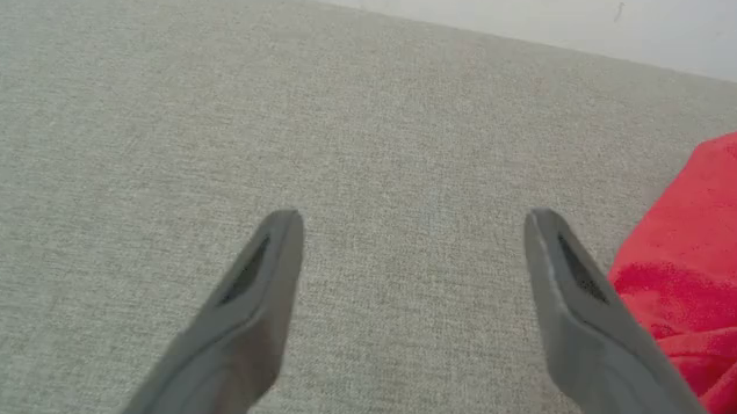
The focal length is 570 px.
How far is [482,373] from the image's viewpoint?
0.19 m

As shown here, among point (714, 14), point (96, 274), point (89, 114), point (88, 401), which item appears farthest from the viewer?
point (714, 14)

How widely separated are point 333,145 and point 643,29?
43.4cm

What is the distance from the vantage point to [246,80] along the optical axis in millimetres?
314

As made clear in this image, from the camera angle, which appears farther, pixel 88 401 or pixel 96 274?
pixel 96 274

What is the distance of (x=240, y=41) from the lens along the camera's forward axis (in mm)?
353

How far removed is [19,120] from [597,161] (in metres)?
0.28

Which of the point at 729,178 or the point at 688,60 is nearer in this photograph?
the point at 729,178

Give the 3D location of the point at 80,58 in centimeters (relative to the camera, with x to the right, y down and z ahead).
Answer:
(-15.5, -8.1, 32.2)

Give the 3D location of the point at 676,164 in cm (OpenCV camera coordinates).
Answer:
(16.7, -2.3, 29.1)

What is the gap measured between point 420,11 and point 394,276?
427 millimetres

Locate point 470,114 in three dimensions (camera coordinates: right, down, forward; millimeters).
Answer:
(56, -52, 310)

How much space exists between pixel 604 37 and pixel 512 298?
1.472 ft

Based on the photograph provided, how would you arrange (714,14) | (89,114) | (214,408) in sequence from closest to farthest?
(214,408) < (89,114) < (714,14)

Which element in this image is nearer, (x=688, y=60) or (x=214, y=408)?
(x=214, y=408)

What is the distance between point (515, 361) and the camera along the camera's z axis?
19.6cm

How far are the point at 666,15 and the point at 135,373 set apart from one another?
56.7 centimetres

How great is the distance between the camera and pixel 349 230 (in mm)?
233

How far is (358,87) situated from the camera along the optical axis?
320 mm

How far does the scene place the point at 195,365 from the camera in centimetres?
7.7

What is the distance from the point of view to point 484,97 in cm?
32.8

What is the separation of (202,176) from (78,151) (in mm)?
56

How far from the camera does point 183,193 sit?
242 millimetres
